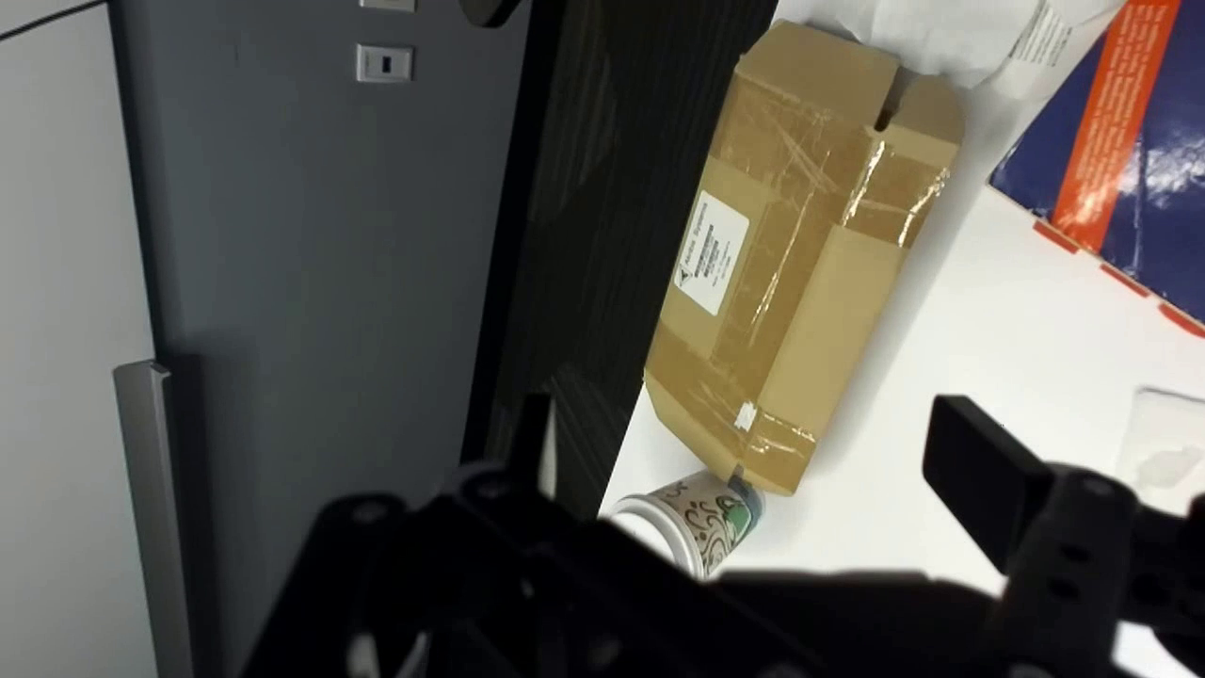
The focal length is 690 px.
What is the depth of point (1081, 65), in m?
0.313
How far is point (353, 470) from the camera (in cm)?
187.2
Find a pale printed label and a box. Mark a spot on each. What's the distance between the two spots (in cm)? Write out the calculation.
Pale printed label: at (717, 227), depth ≈ 46.7 cm
Box: at (817, 185), depth ≈ 39.6 cm
Difference in the image plane ≈ 4.8 cm
Depth difference = 46.7 − 39.6 = 7.1 cm
Total distance = √(difference in the image plane² + depth difference²) = √(4.8² + 7.1²) = 8.6 cm
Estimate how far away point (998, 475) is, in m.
0.130
